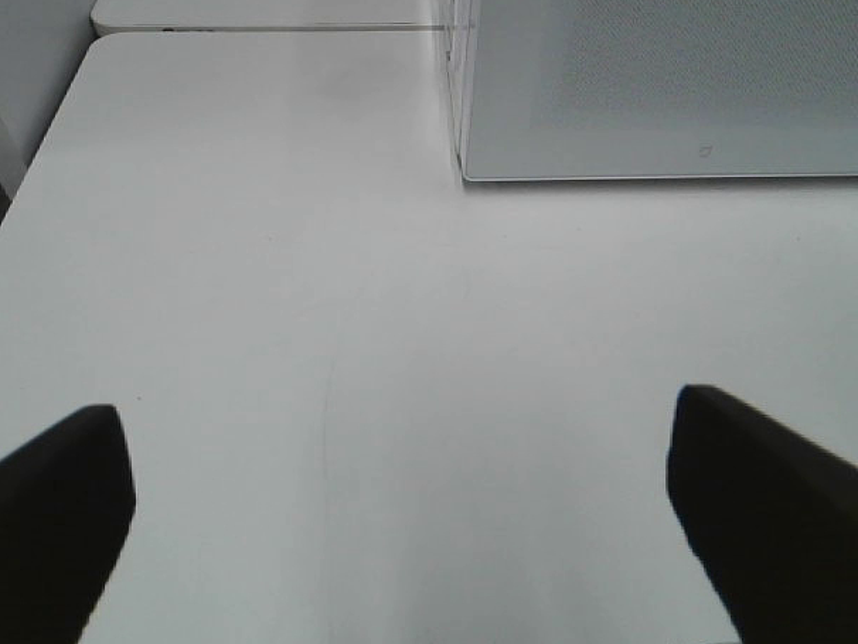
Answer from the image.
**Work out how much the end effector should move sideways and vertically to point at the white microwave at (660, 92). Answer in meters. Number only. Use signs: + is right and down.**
[+0.180, -0.036]

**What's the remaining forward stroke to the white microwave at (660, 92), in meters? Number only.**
0.390

